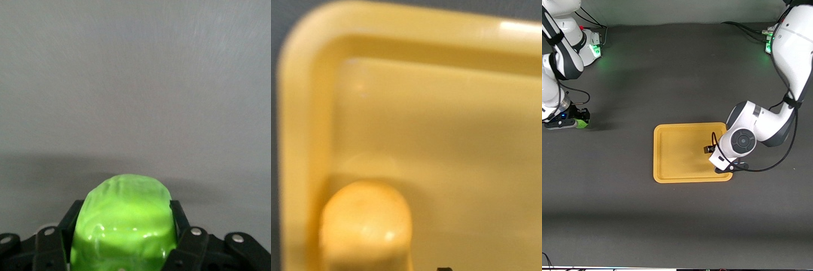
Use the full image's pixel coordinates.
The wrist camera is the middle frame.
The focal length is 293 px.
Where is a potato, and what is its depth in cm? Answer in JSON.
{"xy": [364, 233], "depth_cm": 16.3}
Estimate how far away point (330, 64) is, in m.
0.157
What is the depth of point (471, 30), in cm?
14.2
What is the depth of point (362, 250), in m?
0.166
